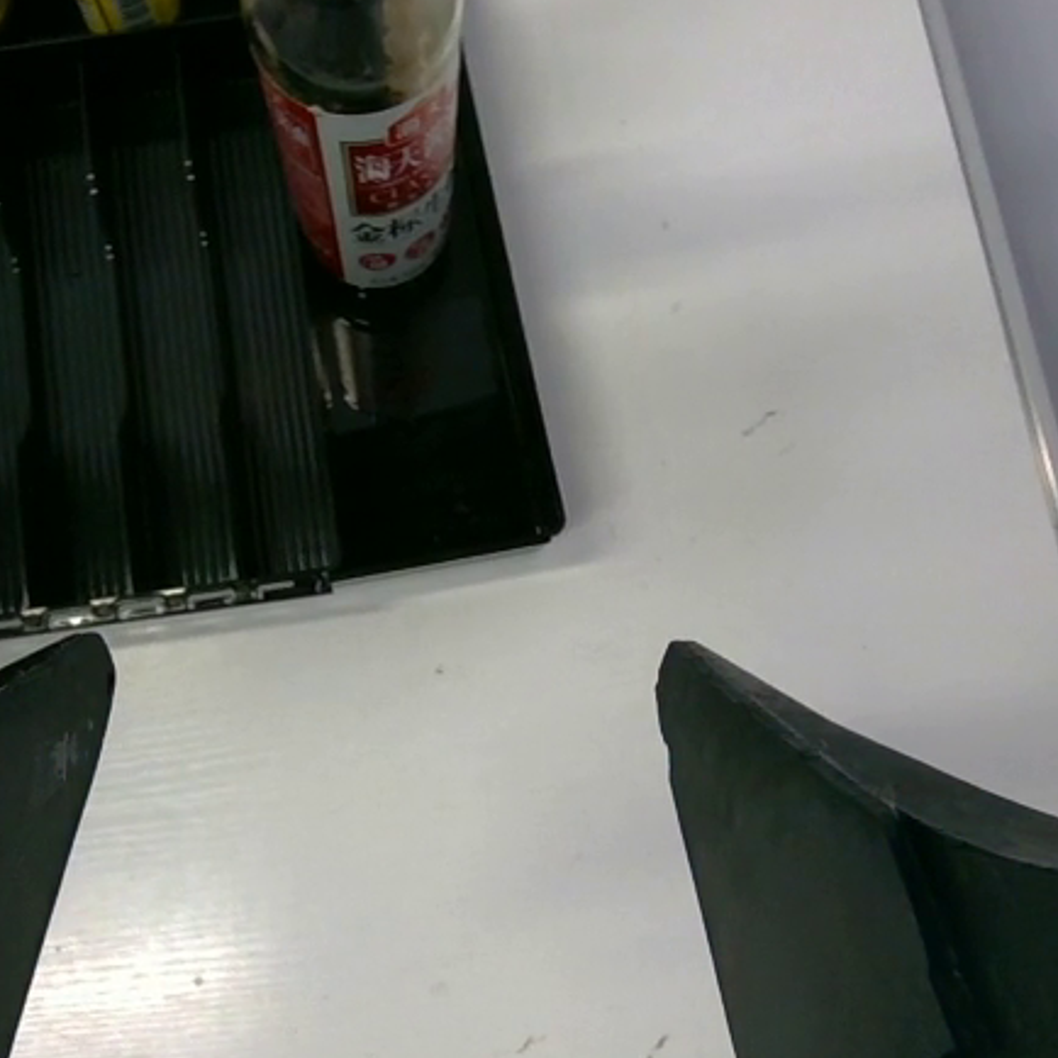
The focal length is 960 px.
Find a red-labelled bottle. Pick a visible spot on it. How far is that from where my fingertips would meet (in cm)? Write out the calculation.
Where the fingertips would meet: pixel (380, 661), depth ≈ 14.9 cm
Red-labelled bottle: pixel (354, 35), depth ≈ 26.2 cm
Ahead = object depth − fingertip depth = 26.2 − 14.9 = 11.3 cm
Right of the fingertips ≈ -1.1 cm
Down from the fingertips ≈ -15.8 cm
Total distance = √(ahead² + right² + down²) = √(11.3² + (-1.1)² + (-15.8)²) = 19.5 cm
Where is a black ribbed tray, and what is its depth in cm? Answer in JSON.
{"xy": [84, 386], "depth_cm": 42.5}
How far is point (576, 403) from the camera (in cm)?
43.2
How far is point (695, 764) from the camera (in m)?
0.13
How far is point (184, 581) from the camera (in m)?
0.41
